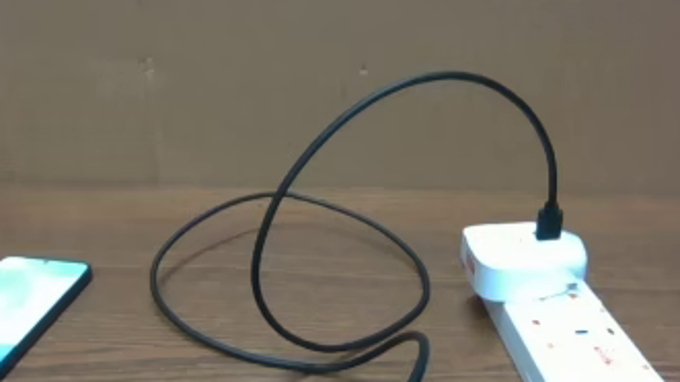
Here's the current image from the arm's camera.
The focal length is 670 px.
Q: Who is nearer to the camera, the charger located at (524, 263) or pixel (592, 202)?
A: the charger located at (524, 263)
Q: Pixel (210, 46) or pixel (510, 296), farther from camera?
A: pixel (210, 46)
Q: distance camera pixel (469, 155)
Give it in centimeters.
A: 63 centimetres
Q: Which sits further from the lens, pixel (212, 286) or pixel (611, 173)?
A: pixel (611, 173)
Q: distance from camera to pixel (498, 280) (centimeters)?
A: 41 centimetres
